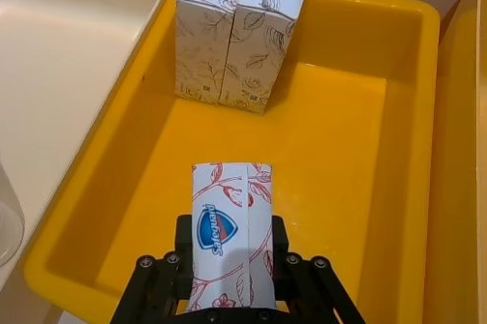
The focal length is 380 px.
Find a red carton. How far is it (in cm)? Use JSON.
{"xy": [232, 197], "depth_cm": 15.9}
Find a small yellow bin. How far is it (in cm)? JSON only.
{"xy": [336, 143], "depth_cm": 28.0}
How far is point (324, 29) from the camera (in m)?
0.282
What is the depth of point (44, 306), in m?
0.217
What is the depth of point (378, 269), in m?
0.206
